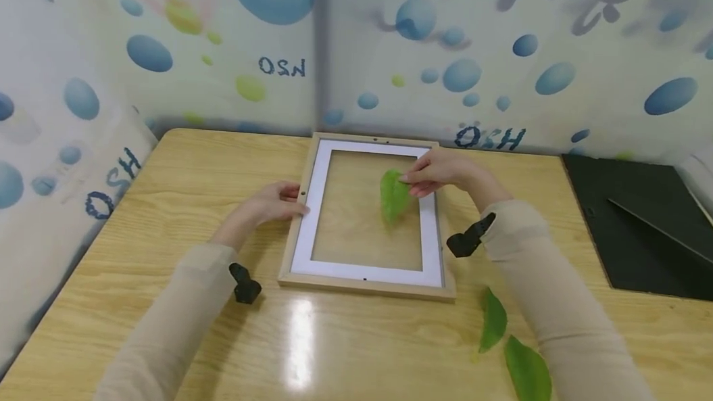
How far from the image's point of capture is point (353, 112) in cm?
60.9

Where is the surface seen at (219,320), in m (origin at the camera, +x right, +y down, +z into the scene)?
(-0.180, 0.174, 0.413)

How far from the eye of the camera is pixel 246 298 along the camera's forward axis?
0.391 metres

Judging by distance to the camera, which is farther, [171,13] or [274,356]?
[171,13]

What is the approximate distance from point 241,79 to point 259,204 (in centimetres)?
28.5

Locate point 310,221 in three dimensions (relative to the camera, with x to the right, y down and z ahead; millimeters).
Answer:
(-72, 37, 495)

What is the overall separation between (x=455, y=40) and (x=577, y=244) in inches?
15.63

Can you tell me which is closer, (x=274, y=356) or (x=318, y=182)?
(x=274, y=356)

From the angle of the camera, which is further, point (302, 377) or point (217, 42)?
point (217, 42)

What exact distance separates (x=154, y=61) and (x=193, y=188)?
246 millimetres

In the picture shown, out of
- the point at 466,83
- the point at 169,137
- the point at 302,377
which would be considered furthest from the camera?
the point at 169,137

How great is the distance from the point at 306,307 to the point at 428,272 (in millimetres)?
175

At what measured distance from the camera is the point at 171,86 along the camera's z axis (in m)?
0.570

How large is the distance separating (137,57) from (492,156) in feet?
2.194

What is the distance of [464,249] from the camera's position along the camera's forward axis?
40.1 centimetres

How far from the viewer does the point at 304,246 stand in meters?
0.471

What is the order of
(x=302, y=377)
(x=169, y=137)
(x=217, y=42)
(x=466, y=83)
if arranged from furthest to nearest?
1. (x=169, y=137)
2. (x=466, y=83)
3. (x=217, y=42)
4. (x=302, y=377)

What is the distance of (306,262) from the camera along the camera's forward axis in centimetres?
45.5

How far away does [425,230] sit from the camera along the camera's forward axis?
0.498m

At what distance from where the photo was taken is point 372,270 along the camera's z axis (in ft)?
1.479

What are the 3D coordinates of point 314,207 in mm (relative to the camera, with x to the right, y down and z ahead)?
(-67, 12, 512)

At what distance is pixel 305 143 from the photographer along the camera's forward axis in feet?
2.077

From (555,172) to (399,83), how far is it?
347 mm
